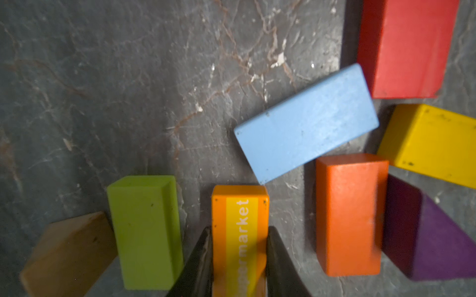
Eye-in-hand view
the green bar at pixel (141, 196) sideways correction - 0.051 m to the left.
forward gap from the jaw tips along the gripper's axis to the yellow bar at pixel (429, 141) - 0.005 m.
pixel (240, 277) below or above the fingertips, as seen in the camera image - Below.
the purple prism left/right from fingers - 0.080 m to the right.
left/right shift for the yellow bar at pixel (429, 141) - 0.085 m to the right.
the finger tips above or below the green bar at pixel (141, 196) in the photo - Below.
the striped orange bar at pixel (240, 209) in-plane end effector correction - 0.000 m to the right; 0.024 m up.
